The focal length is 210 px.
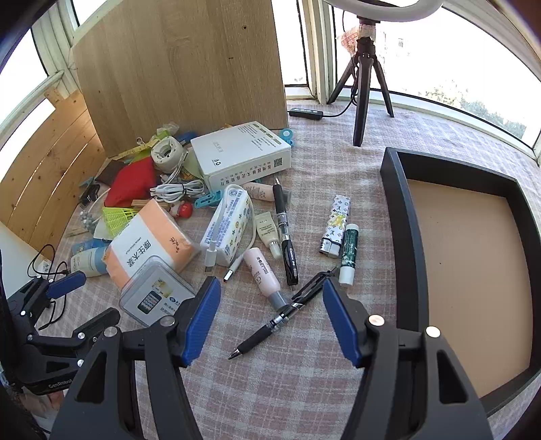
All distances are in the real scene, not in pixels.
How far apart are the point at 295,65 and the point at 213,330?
1.712 feet

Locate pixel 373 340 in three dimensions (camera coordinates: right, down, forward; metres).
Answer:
(0.040, 0.045, 0.065)

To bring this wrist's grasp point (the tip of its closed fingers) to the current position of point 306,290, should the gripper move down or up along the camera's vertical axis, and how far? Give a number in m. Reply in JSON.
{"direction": "down", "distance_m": 0.028}

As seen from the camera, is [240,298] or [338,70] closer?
[240,298]

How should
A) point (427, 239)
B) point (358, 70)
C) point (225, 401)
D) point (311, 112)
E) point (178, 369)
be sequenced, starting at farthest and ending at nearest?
point (311, 112)
point (358, 70)
point (427, 239)
point (225, 401)
point (178, 369)

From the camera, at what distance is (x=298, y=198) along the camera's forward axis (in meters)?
0.269

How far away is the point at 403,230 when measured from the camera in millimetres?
188

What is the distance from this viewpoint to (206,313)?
0.089m

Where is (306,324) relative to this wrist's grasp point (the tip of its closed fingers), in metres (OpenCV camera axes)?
(0.034, 0.061, 0.059)

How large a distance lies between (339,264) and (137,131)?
1.705 ft

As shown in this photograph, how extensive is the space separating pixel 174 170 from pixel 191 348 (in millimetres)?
310

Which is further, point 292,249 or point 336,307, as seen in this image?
point 292,249

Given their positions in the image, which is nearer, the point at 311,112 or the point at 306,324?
the point at 306,324

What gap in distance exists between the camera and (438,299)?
166 millimetres

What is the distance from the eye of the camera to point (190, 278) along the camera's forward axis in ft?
0.765

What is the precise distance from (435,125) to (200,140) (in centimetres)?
49.8

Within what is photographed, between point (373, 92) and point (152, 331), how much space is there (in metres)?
0.555

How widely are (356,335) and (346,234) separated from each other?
163mm

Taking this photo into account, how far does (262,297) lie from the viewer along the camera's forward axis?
0.690 feet

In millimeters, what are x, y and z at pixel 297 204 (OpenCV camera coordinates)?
(34, -27, 265)

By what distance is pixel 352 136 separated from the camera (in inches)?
12.68

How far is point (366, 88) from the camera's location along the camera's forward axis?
0.823 feet

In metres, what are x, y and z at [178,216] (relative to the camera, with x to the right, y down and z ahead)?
(-0.134, -0.014, 0.281)

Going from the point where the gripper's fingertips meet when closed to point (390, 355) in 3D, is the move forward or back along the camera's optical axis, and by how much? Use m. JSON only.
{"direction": "back", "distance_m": 0.077}

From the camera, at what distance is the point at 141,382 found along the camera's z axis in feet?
0.539

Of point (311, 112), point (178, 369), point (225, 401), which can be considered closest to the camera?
point (178, 369)

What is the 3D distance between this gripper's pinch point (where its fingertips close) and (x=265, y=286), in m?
0.075
